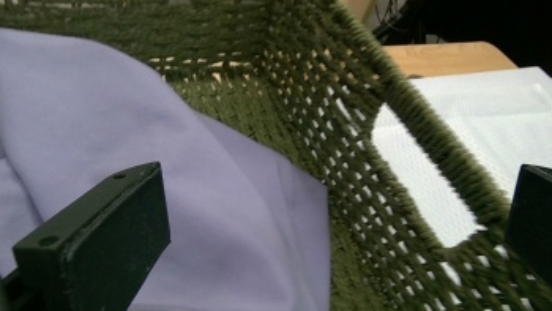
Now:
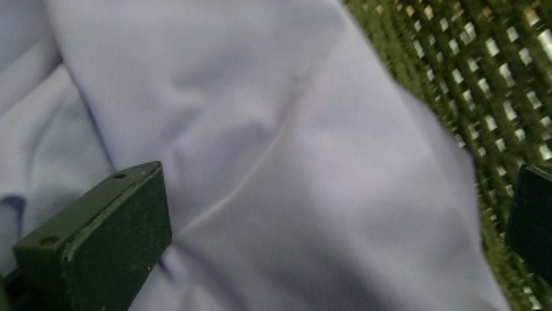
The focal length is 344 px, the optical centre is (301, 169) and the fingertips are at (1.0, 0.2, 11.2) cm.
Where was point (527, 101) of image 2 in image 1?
[342, 144]
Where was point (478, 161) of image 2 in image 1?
[332, 189]
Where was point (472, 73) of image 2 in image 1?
[316, 129]
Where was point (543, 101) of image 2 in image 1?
[348, 142]
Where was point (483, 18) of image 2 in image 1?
[312, 92]
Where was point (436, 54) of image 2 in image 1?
[298, 119]
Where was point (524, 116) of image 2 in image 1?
[344, 153]
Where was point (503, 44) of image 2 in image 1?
[324, 109]
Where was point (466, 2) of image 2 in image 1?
[302, 84]
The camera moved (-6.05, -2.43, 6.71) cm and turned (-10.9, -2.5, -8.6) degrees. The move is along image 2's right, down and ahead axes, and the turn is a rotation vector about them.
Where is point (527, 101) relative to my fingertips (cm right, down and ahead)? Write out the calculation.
Same point in image 1: (342, 144)
Lens distortion: small
Corrected for the turn = (342, 144) rotated by (10.9, 2.5, 8.6) degrees = (367, 84)
Shift in x = 367 - 527 = -160 px
Pixels from centre = 367 - 301 = 66 px
Depth = (focal length * move right - pixels from centre * move ahead) / shift = (344 * (-6.05) - 66 * 6.71) / (-160) = (-2081.2 - 442.86) / (-160) = -2524.06 / (-160) = 15.8 cm
Right of the camera = (x - centre x) * depth / focal length = (527 - 301) * 15.8 / 344 = 10.4 cm
Down from the camera = (y - centre y) * depth / focal length = (101 - 169) * 15.8 / 344 = -3.1 cm
Offset = (right, down, depth) - fingertips = (10.4, -3.1, 15.8) - (1.0, 0.2, 11.2) = (9.4, -3.3, 4.6) cm
Is that point where the fingertips would close? no
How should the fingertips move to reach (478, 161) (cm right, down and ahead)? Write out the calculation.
Same point in image 1: (332, 189)
Lens distortion: small
Corrected for the turn = (332, 189) rotated by (10.9, 2.5, 8.6) degrees = (349, 129)
Shift in x = 349 - 478 = -129 px
Pixels from centre = 349 - 301 = 48 px
Depth = (focal length * move right - pixels from centre * move ahead) / shift = (344 * (-6.05) - 48 * 6.71) / (-129) = (-2081.2 - 322.08) / (-129) = -2403.28 / (-129) = 18.6 cm
Right of the camera = (x - centre x) * depth / focal length = (478 - 301) * 18.6 / 344 = 9.6 cm
Down from the camera = (y - centre y) * depth / focal length = (161 - 169) * 18.6 / 344 = -0.4 cm
Offset = (right, down, depth) - fingertips = (9.6, -0.4, 18.6) - (1.0, 0.2, 11.2) = (8.6, -0.6, 7.4) cm
Is that point where the fingertips would close? no
